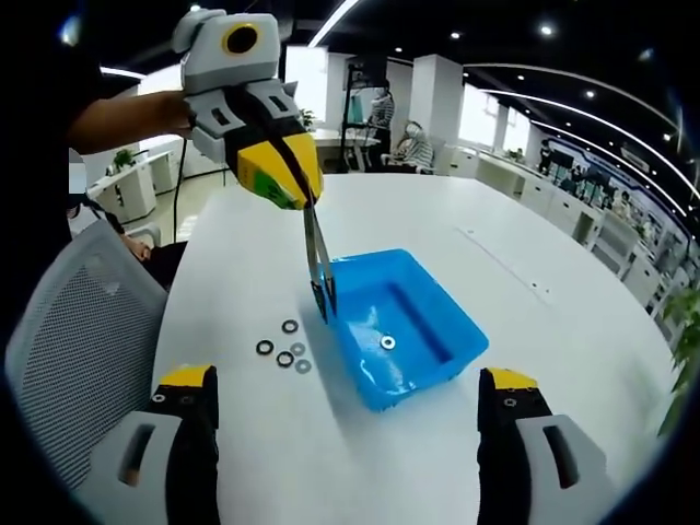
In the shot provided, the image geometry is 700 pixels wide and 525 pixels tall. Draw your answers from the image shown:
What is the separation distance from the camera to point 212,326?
23.2 cm

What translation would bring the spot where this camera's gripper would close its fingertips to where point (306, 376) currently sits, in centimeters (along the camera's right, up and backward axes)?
(-4.7, -4.3, -7.4)

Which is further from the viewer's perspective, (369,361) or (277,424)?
(369,361)

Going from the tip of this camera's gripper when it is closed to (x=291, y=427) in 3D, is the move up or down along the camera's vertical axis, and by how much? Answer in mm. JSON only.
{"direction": "down", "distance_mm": 74}

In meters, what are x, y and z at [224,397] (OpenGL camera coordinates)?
(-0.119, -0.122, -0.167)

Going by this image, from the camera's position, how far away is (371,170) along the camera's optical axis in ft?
7.379

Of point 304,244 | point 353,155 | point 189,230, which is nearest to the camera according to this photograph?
point 304,244

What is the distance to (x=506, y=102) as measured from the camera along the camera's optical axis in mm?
3599

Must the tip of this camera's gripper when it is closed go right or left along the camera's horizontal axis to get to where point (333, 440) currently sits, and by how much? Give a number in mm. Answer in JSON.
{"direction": "left", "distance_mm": 19}

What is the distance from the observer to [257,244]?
14.96 inches

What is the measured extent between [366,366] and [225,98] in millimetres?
266

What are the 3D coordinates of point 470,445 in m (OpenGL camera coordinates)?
(0.107, -0.161, -0.140)

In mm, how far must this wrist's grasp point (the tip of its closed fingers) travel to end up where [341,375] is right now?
91

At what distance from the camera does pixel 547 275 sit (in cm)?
36.8

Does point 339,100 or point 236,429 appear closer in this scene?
point 236,429

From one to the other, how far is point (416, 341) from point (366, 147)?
7.594 ft

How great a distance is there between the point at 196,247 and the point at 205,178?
13.615 ft

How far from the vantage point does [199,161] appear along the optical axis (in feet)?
10.589

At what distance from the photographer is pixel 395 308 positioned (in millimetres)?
279

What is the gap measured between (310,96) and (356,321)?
4.338 m

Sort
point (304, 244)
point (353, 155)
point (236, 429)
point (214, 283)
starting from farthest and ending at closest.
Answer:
point (353, 155) > point (304, 244) > point (214, 283) > point (236, 429)

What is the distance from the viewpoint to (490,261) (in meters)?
0.388

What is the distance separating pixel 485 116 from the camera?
378.3cm

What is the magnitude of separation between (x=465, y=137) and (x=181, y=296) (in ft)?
17.789

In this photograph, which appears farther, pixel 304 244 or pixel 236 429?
pixel 304 244

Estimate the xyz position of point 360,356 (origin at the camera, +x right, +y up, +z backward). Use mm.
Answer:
(7, -69, -170)

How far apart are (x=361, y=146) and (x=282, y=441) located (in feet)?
7.735
